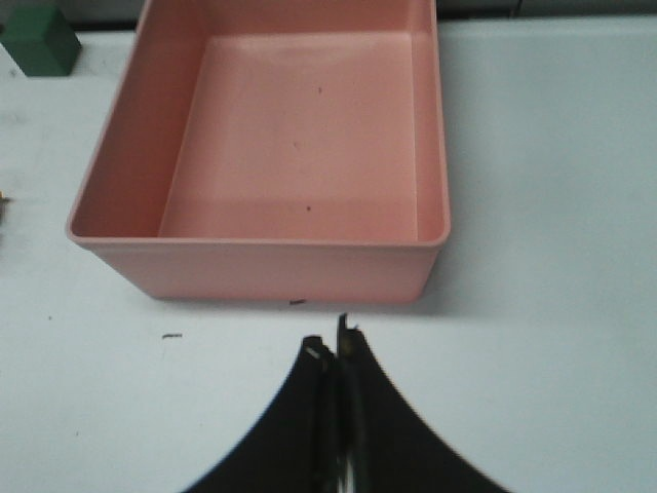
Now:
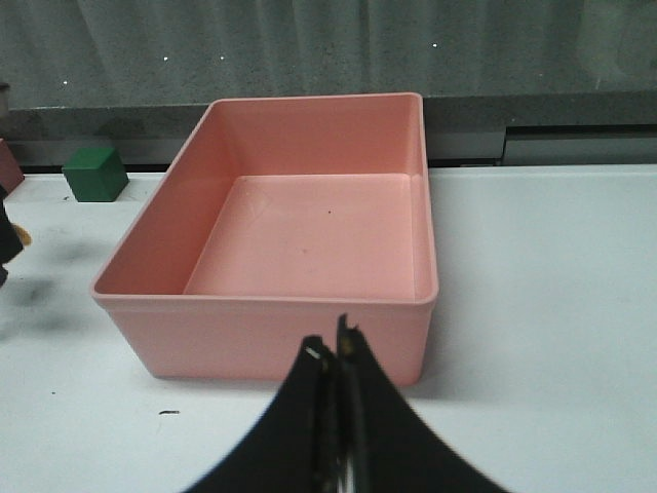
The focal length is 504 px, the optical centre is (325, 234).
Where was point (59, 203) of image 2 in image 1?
[5, 82]
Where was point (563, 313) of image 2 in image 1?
[572, 215]
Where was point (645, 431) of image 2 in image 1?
[641, 346]
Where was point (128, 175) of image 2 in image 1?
[79, 36]
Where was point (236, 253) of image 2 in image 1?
[219, 147]
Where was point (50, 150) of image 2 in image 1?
out of view
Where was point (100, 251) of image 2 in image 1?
[67, 146]
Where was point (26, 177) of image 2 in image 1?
out of view
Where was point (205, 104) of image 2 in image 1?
out of view
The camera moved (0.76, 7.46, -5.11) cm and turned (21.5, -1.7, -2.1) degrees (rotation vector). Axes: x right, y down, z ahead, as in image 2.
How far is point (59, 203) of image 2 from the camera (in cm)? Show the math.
Match in image 1: (5, 82)
Lens distortion: small
Corrected for the turn = (5, 82) rotated by (-21.5, 1.7, 2.1) degrees = (41, 266)
Shift in y = 266 - 203 = 63 px
Pixels from centre = 266 - 234 = 32 px
Depth = (focal length * move down - pixels from centre * move ahead) / shift = (504 * 7.46 - 32 * (-5.11)) / 63 = (3759.84 - (-163.52)) / 63 = 3923.36 / 63 = 62.3 cm
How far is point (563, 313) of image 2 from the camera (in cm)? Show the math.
Match in image 1: (572, 215)
Lens distortion: small
Corrected for the turn = (572, 215) rotated by (-21.5, 1.7, 2.1) degrees = (604, 423)
Shift in y = 423 - 313 = 110 px
Pixels from centre = 423 - 234 = 189 px
Depth = (focal length * move down - pixels from centre * move ahead) / shift = (504 * 7.46 - 189 * (-5.11)) / 110 = (3759.84 - (-965.79)) / 110 = 4725.63 / 110 = 43.0 cm
